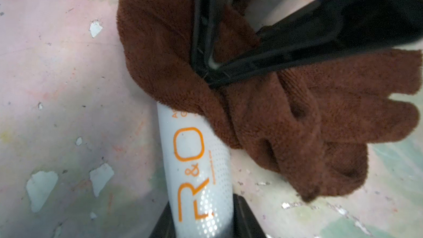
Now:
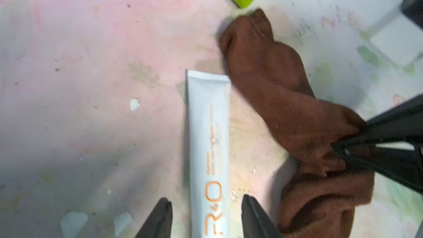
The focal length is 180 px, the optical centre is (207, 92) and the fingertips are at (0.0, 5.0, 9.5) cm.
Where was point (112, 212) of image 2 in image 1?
[86, 166]
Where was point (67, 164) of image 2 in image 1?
[26, 116]
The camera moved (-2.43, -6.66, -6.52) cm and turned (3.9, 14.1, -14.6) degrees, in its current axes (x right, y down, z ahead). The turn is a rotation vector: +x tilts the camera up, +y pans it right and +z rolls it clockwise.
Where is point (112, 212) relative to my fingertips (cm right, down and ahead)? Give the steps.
Match in image 1: (86, 166)
Lens distortion: small
Without the rotation = (86, 166) rotated by (-3.9, -14.1, 14.6) degrees = (-21, 153)
Shift in x = -21 - 112 = -133 px
Pixels from centre = -21 - 207 = -228 px
Depth = (focal length * move right - pixels from centre * move ahead) / shift = (180 * (-2.43) - (-228) * (-6.52)) / (-133) = (-437.4 - 1486.56) / (-133) = -1923.96 / (-133) = 14.5 cm
Right of the camera: about -7.7 cm
Down from the camera: about 9.0 cm
From the fingertips = (right, down, depth) - fingertips = (-7.7, 9.0, 14.5) - (0.0, 5.0, 9.5) = (-7.7, 4.0, 5.0) cm
Would the fingertips close on that exact spot? no
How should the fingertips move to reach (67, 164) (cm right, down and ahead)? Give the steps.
Match in image 1: (26, 116)
Lens distortion: small
Without the rotation = (26, 116) rotated by (-3.9, -14.1, 14.6) degrees = (-99, 68)
Shift in x = -99 - 67 = -166 px
Pixels from centre = -99 - 207 = -306 px
Depth = (focal length * move right - pixels from centre * move ahead) / shift = (180 * (-2.43) - (-306) * (-6.52)) / (-166) = (-437.4 - 1995.12) / (-166) = -2432.52 / (-166) = 14.7 cm
Right of the camera: about -11.4 cm
Down from the camera: about 5.5 cm
From the fingertips = (right, down, depth) - fingertips = (-11.4, 5.5, 14.7) - (0.0, 5.0, 9.5) = (-11.4, 0.5, 5.2) cm
Would the fingertips close on that exact spot? no
